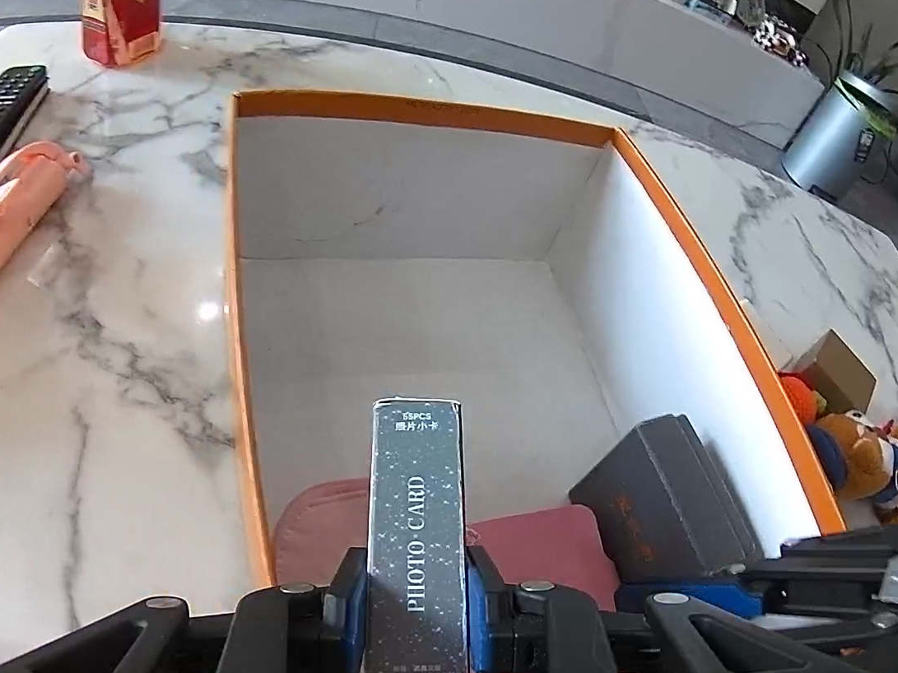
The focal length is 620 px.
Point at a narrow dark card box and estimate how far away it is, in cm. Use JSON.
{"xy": [417, 565], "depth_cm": 13.3}
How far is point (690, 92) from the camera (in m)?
1.561
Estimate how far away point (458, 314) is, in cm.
37.9
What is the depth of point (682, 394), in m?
0.306
